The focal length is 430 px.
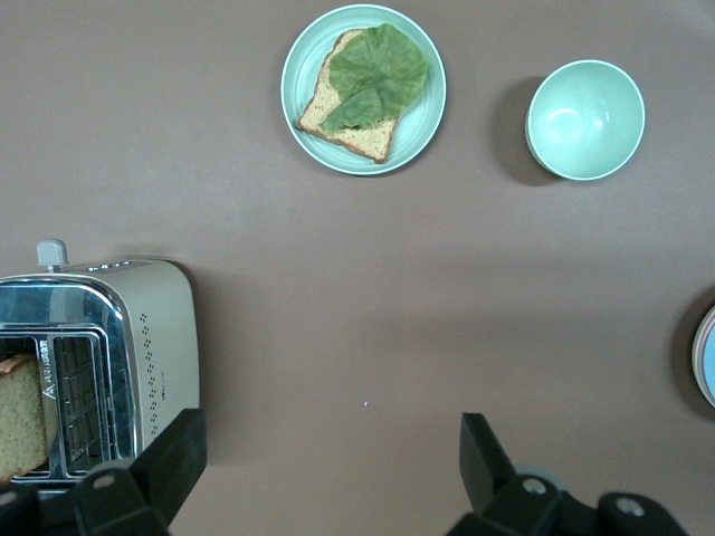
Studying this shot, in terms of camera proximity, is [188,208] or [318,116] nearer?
[318,116]

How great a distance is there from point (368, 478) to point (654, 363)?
1.382 feet

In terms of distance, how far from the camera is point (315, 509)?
0.607m

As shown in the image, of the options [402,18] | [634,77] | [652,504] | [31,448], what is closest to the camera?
[652,504]

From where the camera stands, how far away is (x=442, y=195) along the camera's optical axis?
555 mm

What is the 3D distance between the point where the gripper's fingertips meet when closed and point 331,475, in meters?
0.489

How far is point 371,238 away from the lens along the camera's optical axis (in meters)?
0.561

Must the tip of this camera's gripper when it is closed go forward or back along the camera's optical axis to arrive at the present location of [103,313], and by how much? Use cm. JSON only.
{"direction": "forward", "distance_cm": 22.8}

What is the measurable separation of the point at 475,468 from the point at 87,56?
64.1cm

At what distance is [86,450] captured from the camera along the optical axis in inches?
17.22

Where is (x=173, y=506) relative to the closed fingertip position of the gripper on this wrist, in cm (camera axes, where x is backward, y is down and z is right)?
(3.8, 0.7, -4.5)

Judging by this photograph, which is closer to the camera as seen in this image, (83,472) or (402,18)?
(83,472)

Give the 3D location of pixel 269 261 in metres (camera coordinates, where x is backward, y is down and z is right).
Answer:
(-0.565, -0.014, -0.119)

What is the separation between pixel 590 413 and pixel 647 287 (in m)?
0.187

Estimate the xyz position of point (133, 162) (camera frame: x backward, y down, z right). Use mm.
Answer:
(-549, -141, -290)

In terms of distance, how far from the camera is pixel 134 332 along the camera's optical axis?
410 millimetres

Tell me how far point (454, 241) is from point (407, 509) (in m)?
0.381

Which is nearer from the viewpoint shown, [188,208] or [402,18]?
[402,18]

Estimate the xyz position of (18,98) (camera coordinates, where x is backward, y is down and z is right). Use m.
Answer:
(-0.539, -0.218, -0.429)

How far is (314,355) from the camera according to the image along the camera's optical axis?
57.9cm

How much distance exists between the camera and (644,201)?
55.6 cm

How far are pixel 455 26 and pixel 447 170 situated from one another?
175mm

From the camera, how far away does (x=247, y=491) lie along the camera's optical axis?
603 mm

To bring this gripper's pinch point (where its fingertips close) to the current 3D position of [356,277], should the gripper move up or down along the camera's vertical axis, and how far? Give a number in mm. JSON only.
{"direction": "up", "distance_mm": 56}

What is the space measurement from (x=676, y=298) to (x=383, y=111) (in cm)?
45.7

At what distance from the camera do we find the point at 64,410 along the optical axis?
0.414 metres

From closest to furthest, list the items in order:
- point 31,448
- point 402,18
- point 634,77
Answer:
point 31,448 < point 402,18 < point 634,77
